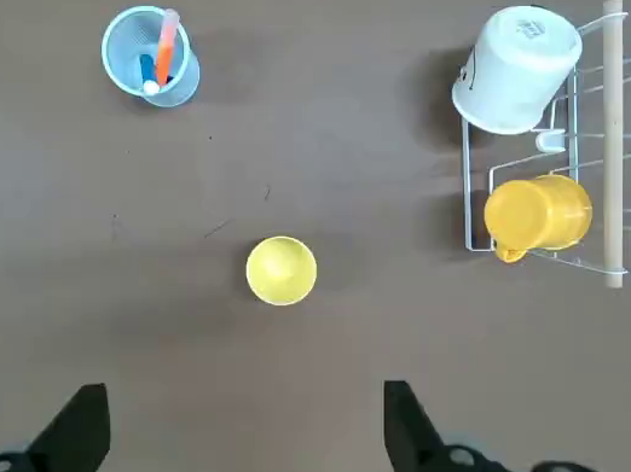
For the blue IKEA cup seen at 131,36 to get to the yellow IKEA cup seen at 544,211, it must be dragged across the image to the right.
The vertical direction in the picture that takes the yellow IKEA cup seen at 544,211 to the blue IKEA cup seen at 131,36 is up.
